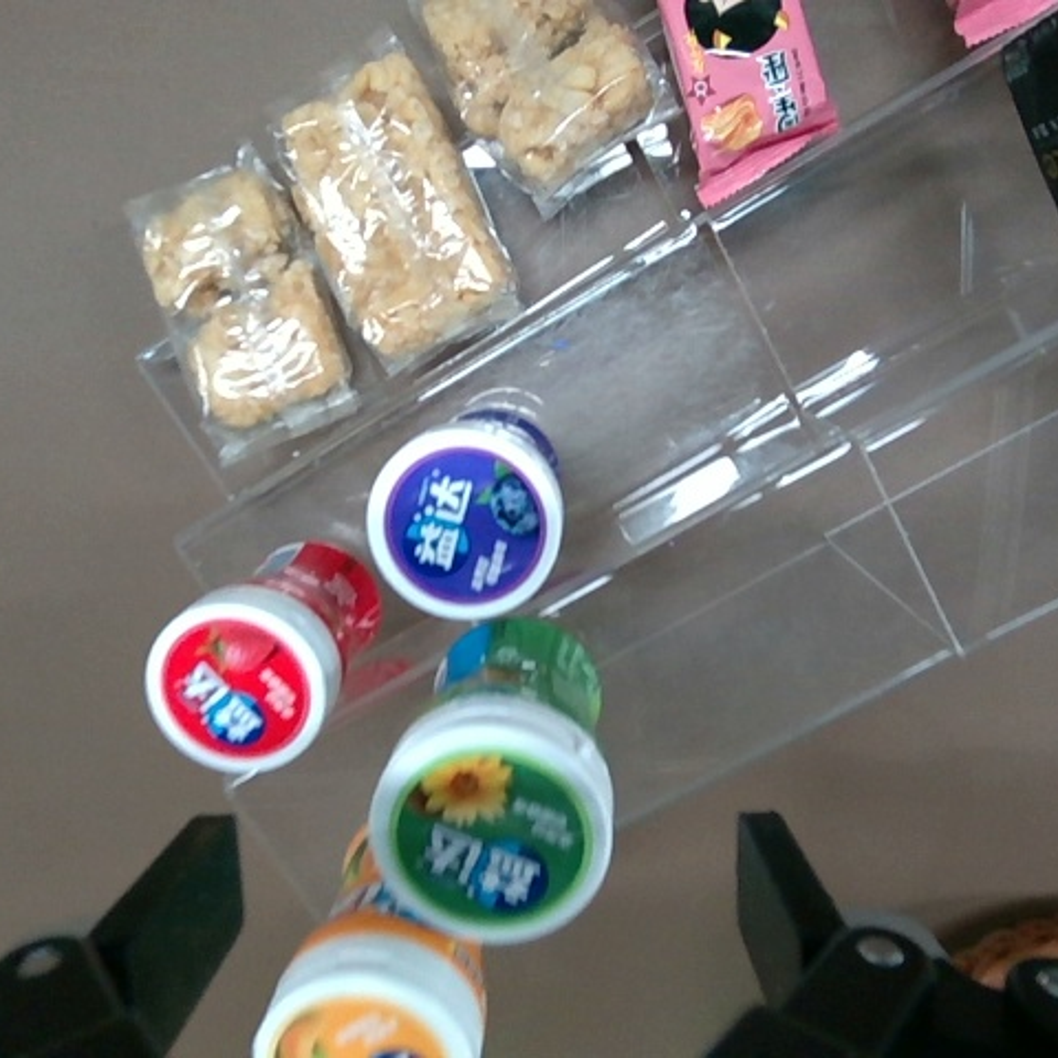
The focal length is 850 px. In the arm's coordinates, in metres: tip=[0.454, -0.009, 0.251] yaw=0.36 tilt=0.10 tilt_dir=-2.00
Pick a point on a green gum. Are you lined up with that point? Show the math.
Green gum: pixel (492, 818)
Going straight down, the gripper lands at: (515, 744)
Offset right in the picture: about -0.005 m
Offset up in the picture: about -0.016 m
Picture right, in the arm's axes = (cos(yaw), sin(yaw)) = (cos(0.36), sin(0.36)) = (0.936, 0.352)
Picture up, in the arm's axes = (-sin(yaw), cos(yaw)) = (-0.352, 0.936)
Move = offset right * picture right + offset up * picture up = -0.005 * (0.936, 0.352) + (-0.016) * (-0.352, 0.936) = (0.001, -0.017) m
Target = tip + move = (0.454, -0.009) + (0.001, -0.017) = (0.455, -0.026) m
Length of the move = sqrt(0.001^2 + (-0.017)^2) = 0.017 m
Lined up (within 0.02 m)? 0.017 < 0.02, so yes
